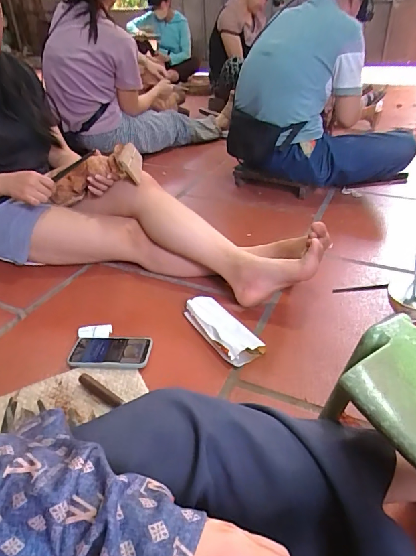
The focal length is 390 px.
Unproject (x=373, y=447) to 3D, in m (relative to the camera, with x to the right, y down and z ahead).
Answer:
(0.183, 0.187, 0.431)

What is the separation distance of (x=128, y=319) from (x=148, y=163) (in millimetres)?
1037

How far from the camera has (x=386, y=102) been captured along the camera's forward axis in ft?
7.477

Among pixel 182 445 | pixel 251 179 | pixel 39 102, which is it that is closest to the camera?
pixel 182 445

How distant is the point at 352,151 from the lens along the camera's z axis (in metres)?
1.227

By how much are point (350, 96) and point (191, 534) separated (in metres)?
1.271

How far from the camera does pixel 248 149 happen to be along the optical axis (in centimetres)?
145.8

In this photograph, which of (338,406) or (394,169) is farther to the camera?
(394,169)

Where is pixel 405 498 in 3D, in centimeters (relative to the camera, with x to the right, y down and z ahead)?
(22.0, 24.5, 43.5)

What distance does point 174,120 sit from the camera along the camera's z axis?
1.761 metres

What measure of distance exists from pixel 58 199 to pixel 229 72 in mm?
1304

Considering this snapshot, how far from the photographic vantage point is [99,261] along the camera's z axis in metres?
1.023

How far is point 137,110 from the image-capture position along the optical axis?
5.385ft

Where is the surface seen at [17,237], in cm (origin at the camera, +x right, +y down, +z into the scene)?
(-47.6, -10.1, 97.9)

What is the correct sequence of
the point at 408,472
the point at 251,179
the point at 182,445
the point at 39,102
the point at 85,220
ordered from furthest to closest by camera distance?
the point at 251,179 > the point at 39,102 > the point at 85,220 > the point at 408,472 > the point at 182,445

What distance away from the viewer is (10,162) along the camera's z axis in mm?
1029

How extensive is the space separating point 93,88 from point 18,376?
1.099m

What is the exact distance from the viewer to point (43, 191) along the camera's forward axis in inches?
36.49

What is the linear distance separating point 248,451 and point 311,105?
1093 mm

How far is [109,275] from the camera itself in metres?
1.008

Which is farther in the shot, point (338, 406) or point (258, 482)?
point (338, 406)

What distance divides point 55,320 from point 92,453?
64.1cm

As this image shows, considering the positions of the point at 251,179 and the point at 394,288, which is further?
the point at 251,179
